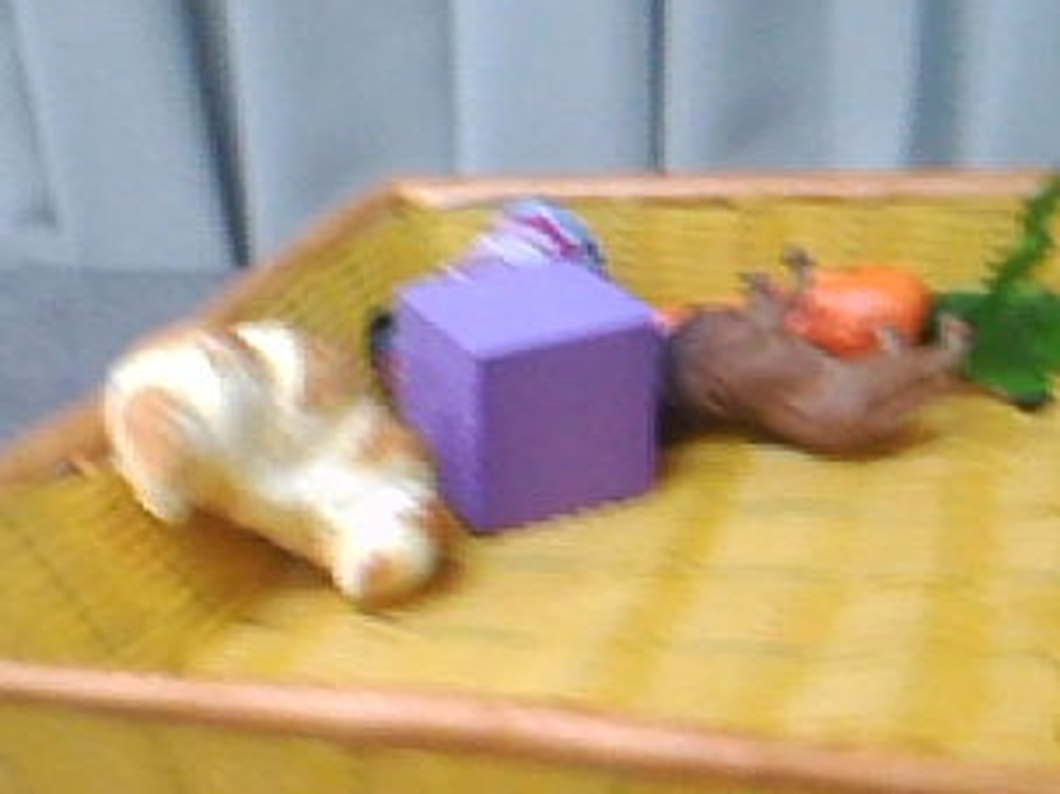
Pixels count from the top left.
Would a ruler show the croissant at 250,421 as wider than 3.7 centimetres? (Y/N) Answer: Y
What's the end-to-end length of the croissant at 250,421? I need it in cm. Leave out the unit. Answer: 10.0
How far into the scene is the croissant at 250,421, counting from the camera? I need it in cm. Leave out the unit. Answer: 45.2
